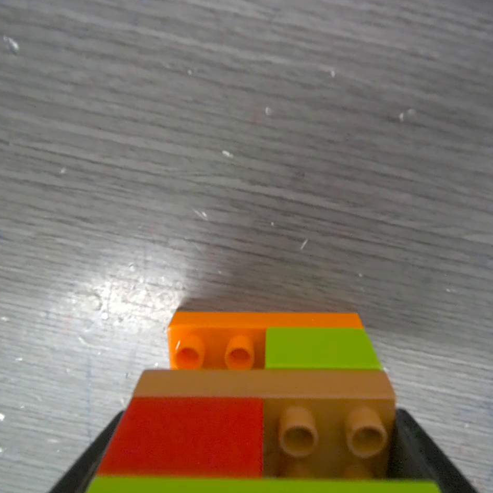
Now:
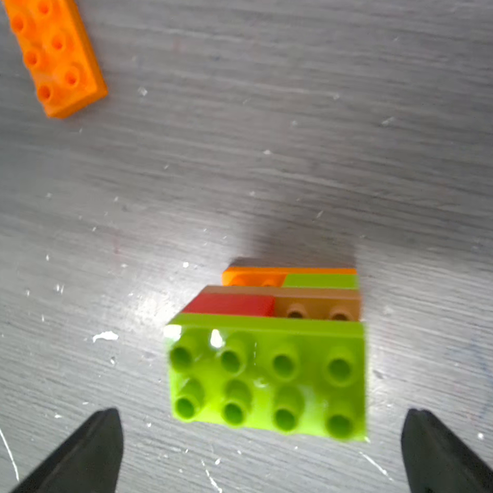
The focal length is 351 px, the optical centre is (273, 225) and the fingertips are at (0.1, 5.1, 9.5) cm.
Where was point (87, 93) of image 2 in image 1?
out of view
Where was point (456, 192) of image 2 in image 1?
[488, 217]
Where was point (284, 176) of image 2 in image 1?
[253, 189]
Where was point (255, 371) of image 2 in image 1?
out of view
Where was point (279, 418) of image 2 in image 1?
out of view
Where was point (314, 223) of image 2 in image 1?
[296, 256]
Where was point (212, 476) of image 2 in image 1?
out of view
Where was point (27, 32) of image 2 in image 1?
out of view
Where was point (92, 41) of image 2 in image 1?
out of view
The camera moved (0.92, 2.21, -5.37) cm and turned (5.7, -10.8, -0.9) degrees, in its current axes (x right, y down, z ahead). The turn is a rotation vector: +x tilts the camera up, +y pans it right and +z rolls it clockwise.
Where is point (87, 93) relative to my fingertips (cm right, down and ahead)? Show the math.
Same point in image 1: out of view, so can't triangulate
Depth by eye ≈ 16.9 cm
Right of the camera ≈ -8.9 cm
Down from the camera ≈ -6.0 cm
From the fingertips = (right, down, depth) - fingertips = (-8.9, -6.0, 16.9) - (0.1, 5.1, 9.5) = (-9.0, -11.1, 7.4) cm
Between the fingers? no
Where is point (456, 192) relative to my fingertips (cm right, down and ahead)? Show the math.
Same point in image 1: (488, 217)
Lens distortion: small
Corrected for the turn = (488, 217) rotated by (-5.7, 10.8, 0.9) degrees = (593, 258)
Disparity in x = 593 - 456 = 137 px
Pixels from centre = 593 - 273 = 320 px
Depth = (focal length × move right - pixels from centre × move ahead) / disparity = (351 × 0.92 - 320 × (-5.37)) / 137 = (322.92 - (-1718.4)) / 137 = 2041.32 / 137 = 14.9 cm
Right of the camera = (x - centre x) × depth / focal length = (456 - 273) × 14.9 / 351 = 7.8 cm
Down from the camera = (y - centre y) × depth / focal length = (192 - 225) × 14.9 / 351 = -1.4 cm
From the fingertips = (right, down, depth) - fingertips = (7.8, -1.4, 14.9) - (0.1, 5.1, 9.5) = (7.7, -6.5, 5.4) cm
Between the fingers? no
